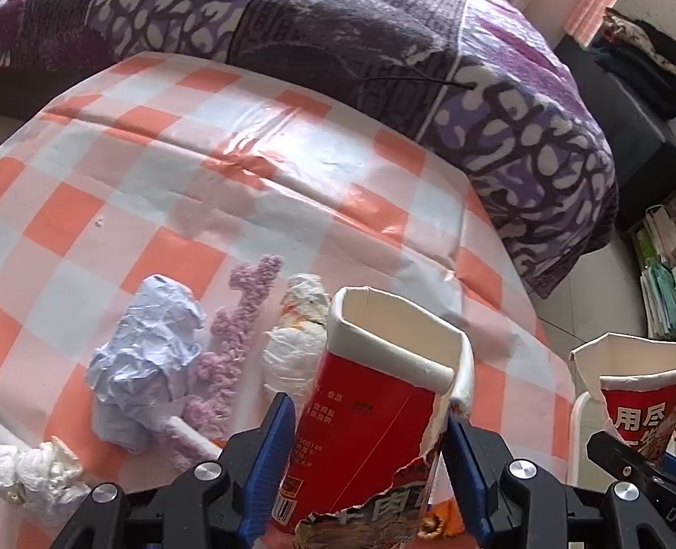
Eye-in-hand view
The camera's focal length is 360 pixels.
Is pixel <518, 185> farther from the camera than the torn cup at pixel <373, 423>? Answer yes or no.

Yes

Is pixel <527, 367> less than 5 inches from the camera? Answer yes or no.

No

Work out how far pixel <195, 189> is from the camera's viewpoint. Report lengths in inches.

10.1 inches

Next, the distance between the torn cup at pixel <373, 423> and pixel <353, 47>. Report lengths in inches.

16.1 inches

